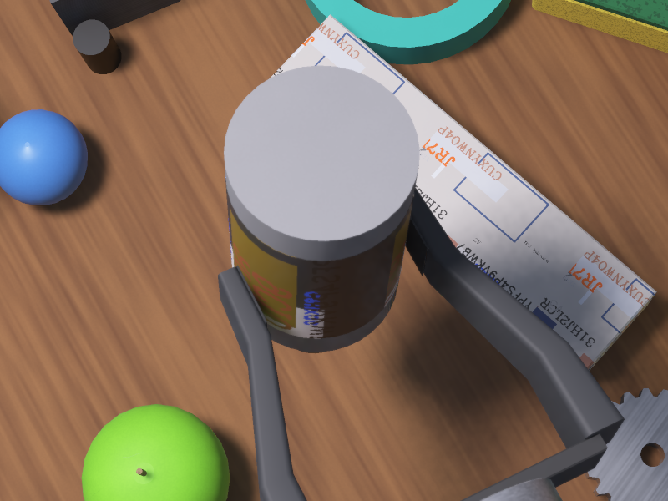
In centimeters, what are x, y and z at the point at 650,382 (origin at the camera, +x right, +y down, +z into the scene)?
(13.8, 5.7, 70.9)

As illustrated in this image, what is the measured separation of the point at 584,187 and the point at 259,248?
264 millimetres

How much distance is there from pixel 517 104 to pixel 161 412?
0.701ft

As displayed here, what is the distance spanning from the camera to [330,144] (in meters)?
0.49

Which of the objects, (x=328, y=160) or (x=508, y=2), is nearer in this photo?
(x=328, y=160)

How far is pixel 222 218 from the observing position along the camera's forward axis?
0.74m

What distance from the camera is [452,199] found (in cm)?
69.7

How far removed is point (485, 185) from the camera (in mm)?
697

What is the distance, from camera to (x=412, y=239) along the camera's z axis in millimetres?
560

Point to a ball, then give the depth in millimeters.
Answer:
(41, 157), 706 millimeters

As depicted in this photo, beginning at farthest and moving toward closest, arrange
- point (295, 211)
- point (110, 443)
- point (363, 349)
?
1. point (363, 349)
2. point (110, 443)
3. point (295, 211)

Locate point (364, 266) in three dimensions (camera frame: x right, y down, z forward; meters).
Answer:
(0.010, 0.005, 0.510)

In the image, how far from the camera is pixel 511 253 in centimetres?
69.0

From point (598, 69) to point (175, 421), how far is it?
25.0 centimetres

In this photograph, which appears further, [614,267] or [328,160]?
[614,267]

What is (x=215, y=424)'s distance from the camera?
718mm

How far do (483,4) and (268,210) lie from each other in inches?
10.73

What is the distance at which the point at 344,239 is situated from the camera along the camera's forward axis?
483 millimetres
